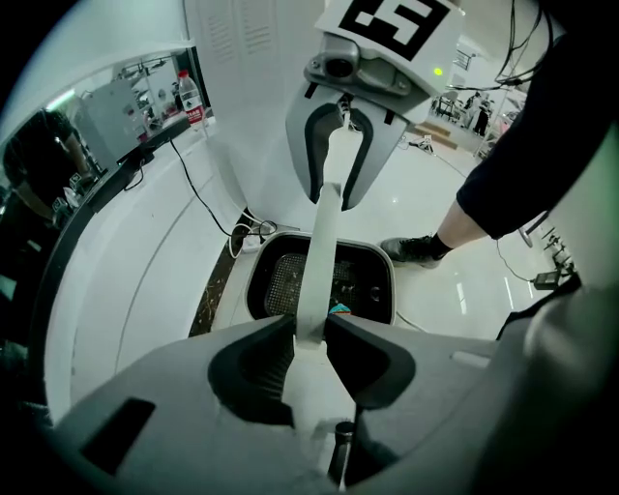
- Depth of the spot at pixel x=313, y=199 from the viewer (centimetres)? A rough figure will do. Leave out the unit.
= 15
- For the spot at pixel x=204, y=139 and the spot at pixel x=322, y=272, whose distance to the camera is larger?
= spot at pixel x=204, y=139
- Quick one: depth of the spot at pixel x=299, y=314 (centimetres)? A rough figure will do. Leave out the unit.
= 11
